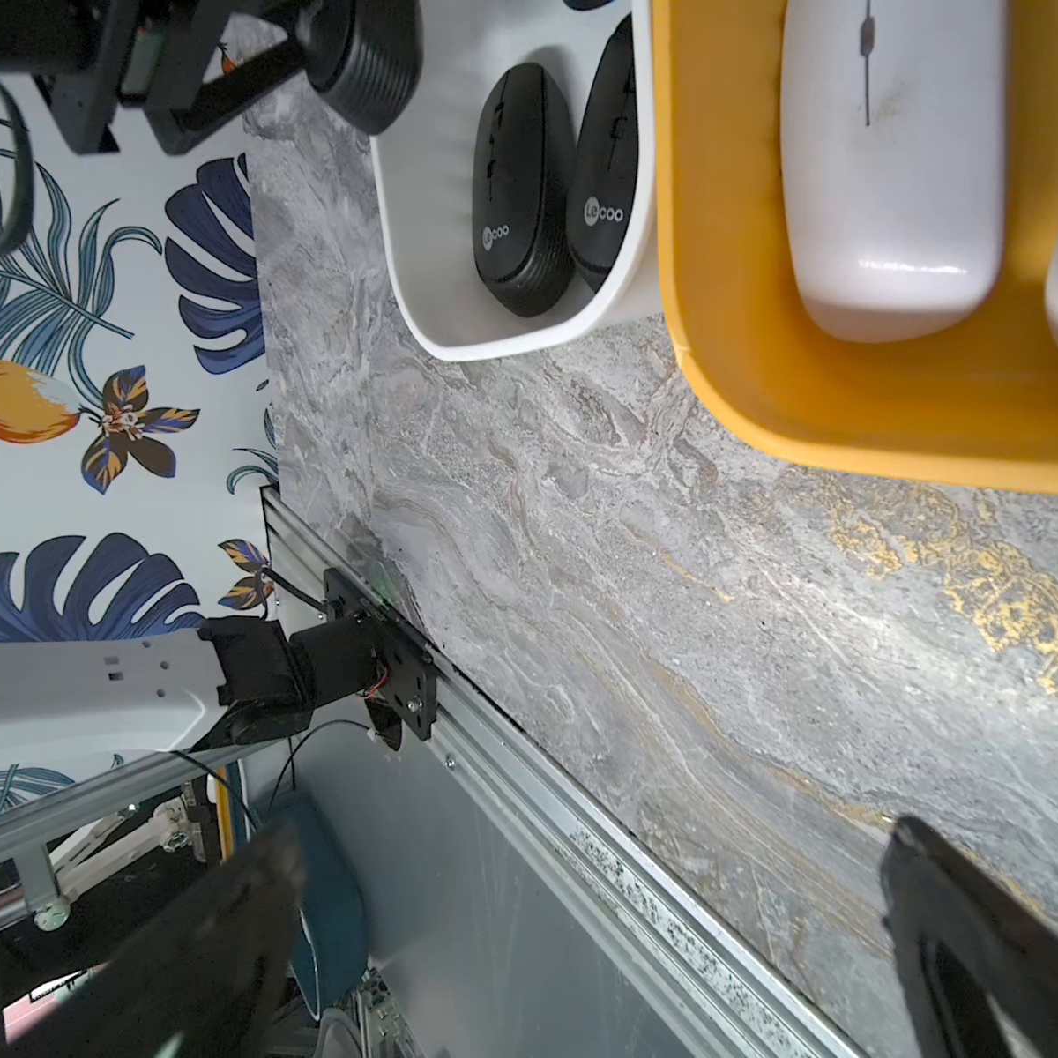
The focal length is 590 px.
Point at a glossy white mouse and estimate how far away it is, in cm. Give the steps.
Location: (892, 93)
Endpoints: (782, 171), (1003, 171)
Apparent span = 1003 − 782 = 221 px
True span ≈ 5.4 cm
Depth = focal length × true span ÷ apparent span = 590 × 5.4 ÷ 221 = 14.4 cm
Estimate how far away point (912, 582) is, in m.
0.196
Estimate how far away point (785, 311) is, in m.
0.180
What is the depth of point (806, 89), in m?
0.159
